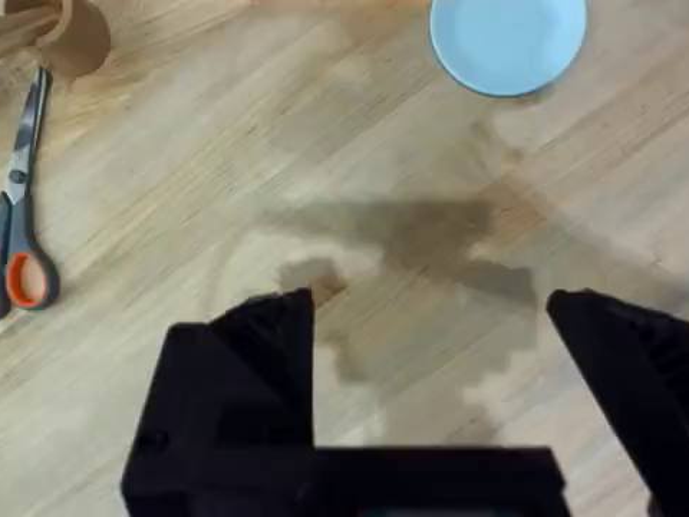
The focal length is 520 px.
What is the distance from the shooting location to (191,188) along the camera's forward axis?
41.5cm

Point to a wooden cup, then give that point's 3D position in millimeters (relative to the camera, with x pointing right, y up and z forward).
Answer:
(46, 30), at (-216, 165, 368)

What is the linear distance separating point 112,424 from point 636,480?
0.41m

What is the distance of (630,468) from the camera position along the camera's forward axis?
403mm

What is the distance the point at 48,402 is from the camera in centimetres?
41.3

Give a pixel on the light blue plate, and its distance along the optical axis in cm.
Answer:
(507, 39), 40.7 cm

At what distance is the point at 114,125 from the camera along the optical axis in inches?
16.43

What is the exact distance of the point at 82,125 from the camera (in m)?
0.42

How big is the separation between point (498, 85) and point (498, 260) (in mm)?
132

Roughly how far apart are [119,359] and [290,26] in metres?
0.30

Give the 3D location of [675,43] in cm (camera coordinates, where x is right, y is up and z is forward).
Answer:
(24.7, 16.1, 40.9)

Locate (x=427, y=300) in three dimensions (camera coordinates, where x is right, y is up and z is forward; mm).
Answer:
(63, -33, 409)

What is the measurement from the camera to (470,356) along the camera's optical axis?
0.41 metres

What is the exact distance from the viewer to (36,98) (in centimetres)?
41.3

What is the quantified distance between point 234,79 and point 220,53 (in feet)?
0.08

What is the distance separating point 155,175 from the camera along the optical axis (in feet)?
1.36
